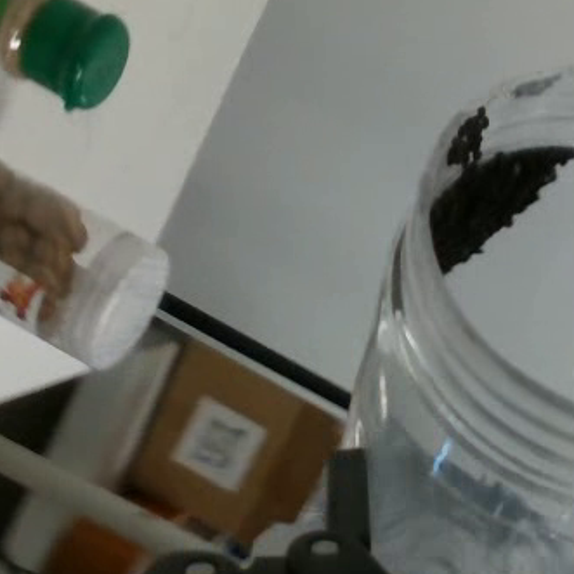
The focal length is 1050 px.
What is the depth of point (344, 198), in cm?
107.5
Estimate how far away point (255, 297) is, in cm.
113.1
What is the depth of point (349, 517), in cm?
16.1
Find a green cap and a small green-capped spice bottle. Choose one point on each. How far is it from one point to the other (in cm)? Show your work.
Green cap: at (75, 51), depth ≈ 36.8 cm
Small green-capped spice bottle: at (21, 19), depth ≈ 37.0 cm
Offset across the image ≈ 2.2 cm
Depth offset = 37.0 - 36.8 = 0.2 cm
Distance = √(offset across the image² + depth offset²) = √(2.2² + 0.2²) = 2.2 cm
